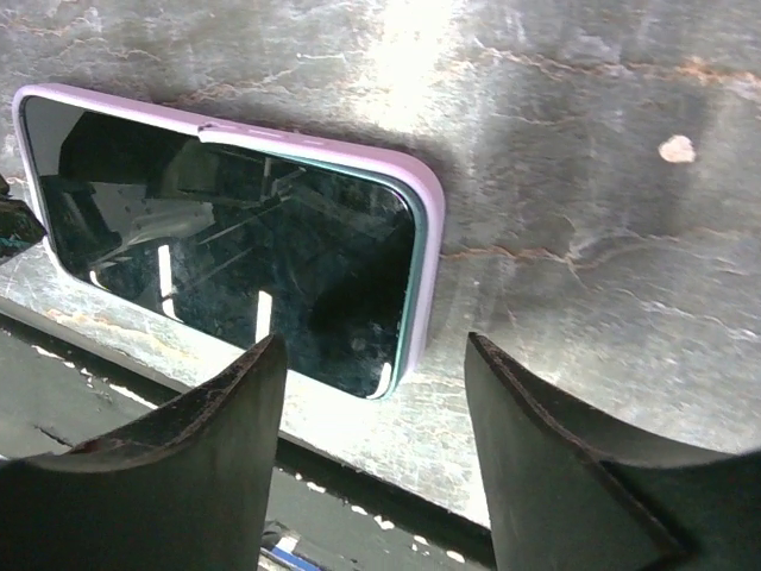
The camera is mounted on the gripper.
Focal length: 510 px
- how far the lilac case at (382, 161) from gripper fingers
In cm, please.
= 5.3
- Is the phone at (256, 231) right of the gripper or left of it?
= left
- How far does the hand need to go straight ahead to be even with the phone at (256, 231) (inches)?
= 1.2
